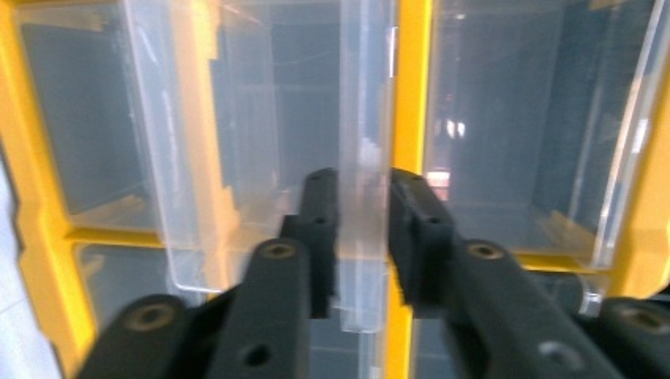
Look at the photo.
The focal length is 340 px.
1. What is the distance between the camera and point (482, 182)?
Roughly 8.6 inches
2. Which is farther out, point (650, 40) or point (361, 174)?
Point (650, 40)
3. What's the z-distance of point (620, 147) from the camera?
Roughly 5.4 inches
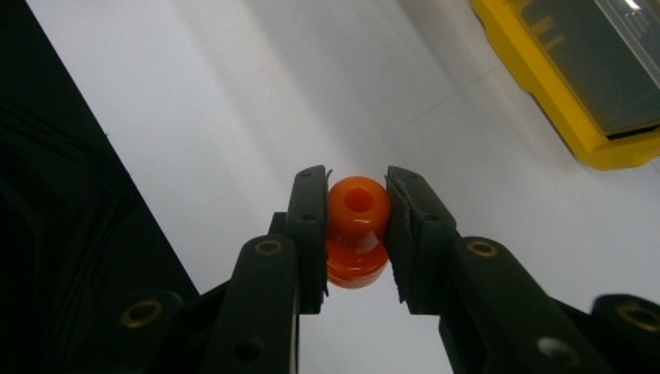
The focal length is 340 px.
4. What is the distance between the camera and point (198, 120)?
Roughly 10.6 inches
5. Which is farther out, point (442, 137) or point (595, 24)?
Point (442, 137)
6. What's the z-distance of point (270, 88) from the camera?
Roughly 10.6 inches
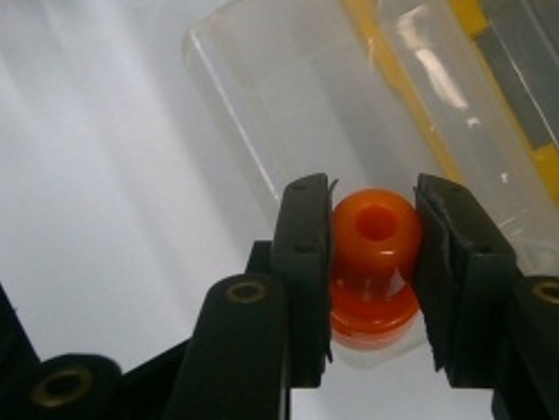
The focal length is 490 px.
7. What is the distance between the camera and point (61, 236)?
Roughly 13.8 inches
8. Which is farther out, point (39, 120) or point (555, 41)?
Point (39, 120)
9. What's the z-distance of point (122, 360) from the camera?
Roughly 13.5 inches
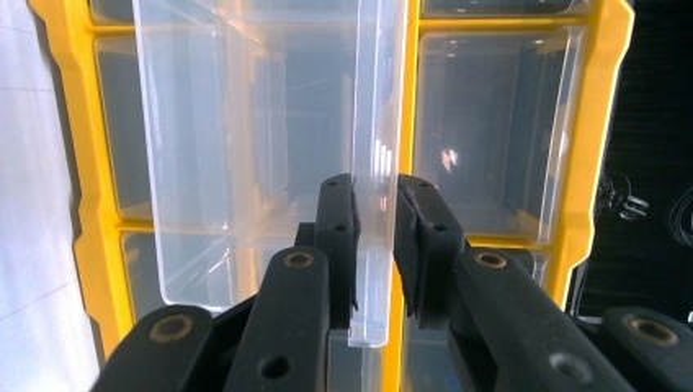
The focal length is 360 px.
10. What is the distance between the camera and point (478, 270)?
Roughly 2.7 inches
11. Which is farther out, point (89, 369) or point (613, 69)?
Point (89, 369)
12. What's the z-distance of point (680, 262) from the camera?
Roughly 55.2 inches
